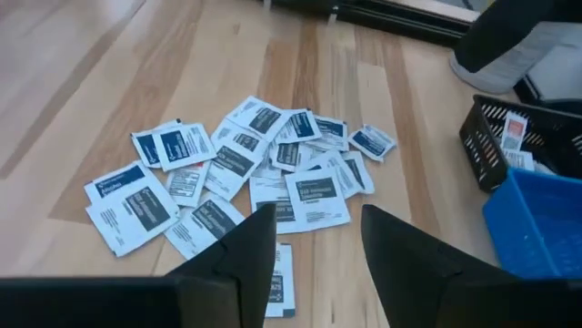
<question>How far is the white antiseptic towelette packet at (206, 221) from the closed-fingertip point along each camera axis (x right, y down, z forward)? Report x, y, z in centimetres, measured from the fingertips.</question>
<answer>(-8.1, 2.9, 13.7)</answer>
